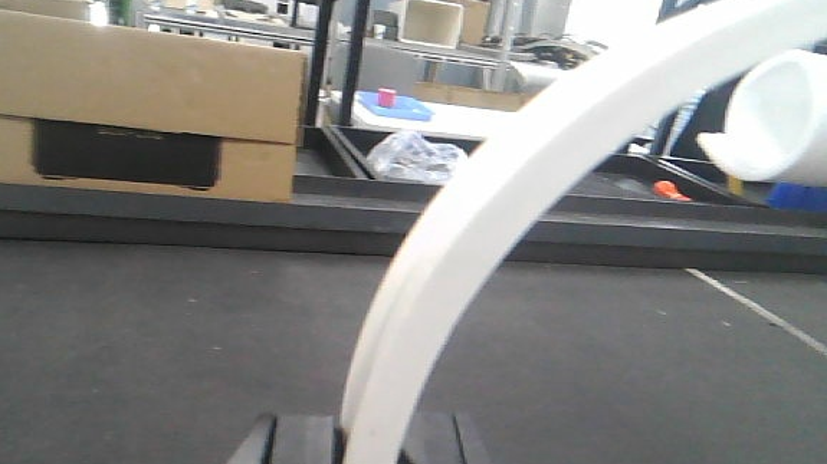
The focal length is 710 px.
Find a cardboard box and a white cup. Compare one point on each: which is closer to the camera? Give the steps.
Cardboard box: pixel (202, 107), depth ≈ 96.3 cm
White cup: pixel (774, 138), depth ≈ 157.8 cm
Compare the depths: 96.3 < 157.8
Closer: cardboard box
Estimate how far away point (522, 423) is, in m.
0.74
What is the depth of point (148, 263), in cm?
95.4
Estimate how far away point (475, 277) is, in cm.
8.9
